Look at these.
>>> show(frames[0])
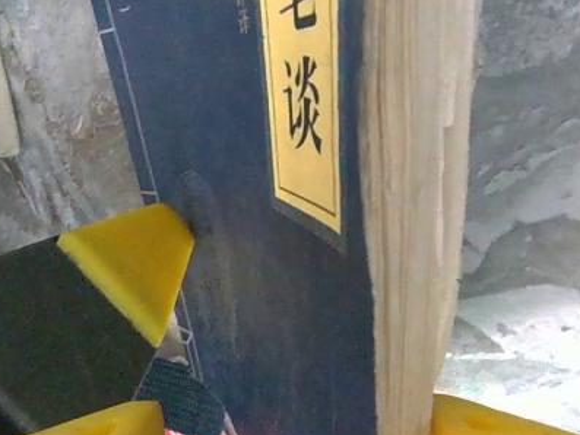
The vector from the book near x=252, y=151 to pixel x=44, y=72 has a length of 12.9 centimeters.
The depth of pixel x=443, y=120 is 6.8 centimeters.
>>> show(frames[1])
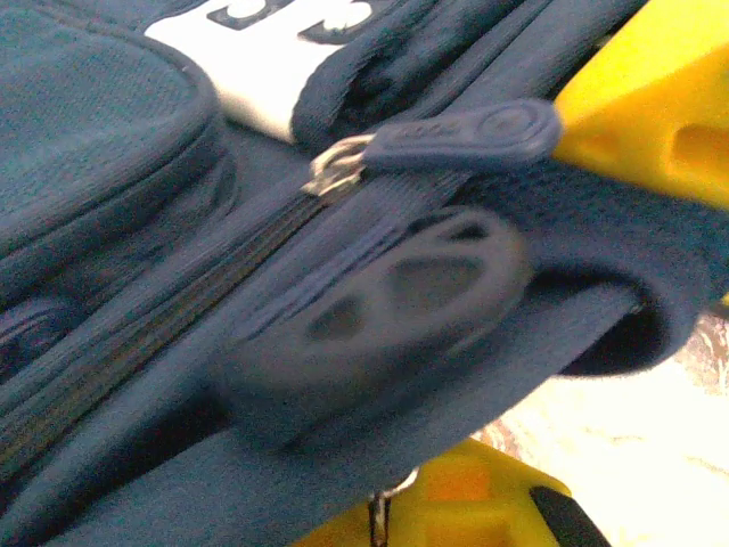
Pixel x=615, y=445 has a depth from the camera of 23.1 centimeters.
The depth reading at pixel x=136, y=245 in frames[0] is 14.3 centimeters.
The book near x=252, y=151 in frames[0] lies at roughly 11.2 centimeters from the camera.
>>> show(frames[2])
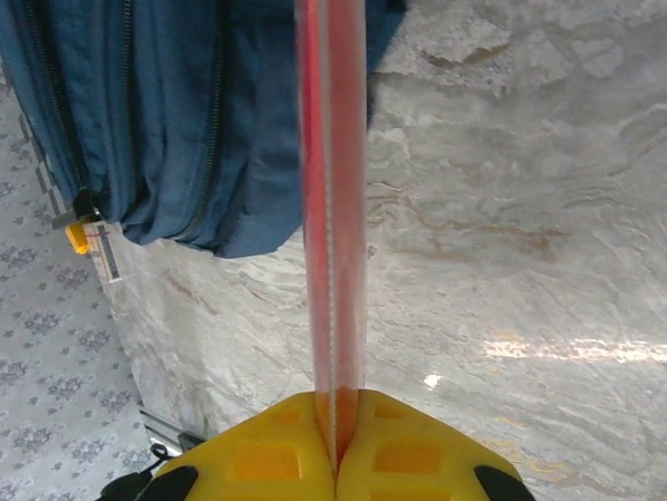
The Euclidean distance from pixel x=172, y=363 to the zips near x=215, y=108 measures 46.9 centimeters.
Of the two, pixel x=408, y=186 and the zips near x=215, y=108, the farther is pixel x=408, y=186.
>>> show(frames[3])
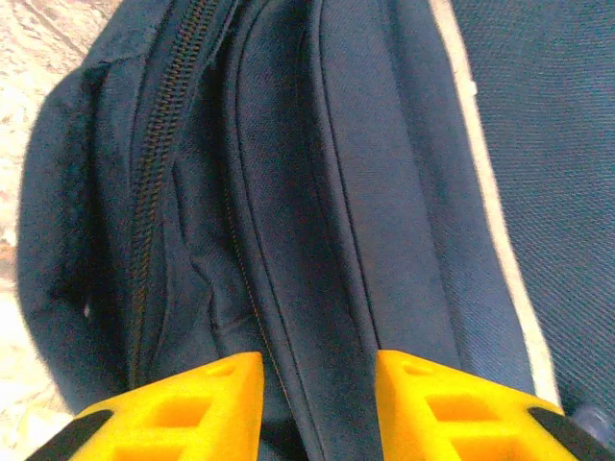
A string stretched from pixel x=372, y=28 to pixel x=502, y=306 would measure 10.5 centimeters.
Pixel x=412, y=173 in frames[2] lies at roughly 21.5 centimeters from the camera.
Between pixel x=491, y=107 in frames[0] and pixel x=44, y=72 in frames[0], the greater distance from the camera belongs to pixel x=44, y=72 in frames[0].
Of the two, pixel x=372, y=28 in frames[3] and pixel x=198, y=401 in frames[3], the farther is pixel x=372, y=28 in frames[3].
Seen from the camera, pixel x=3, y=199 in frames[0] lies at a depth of 26.1 centimeters.
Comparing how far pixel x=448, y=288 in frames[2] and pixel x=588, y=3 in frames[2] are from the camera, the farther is pixel x=448, y=288 in frames[2].
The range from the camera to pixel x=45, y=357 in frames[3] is 10.7 centimeters.
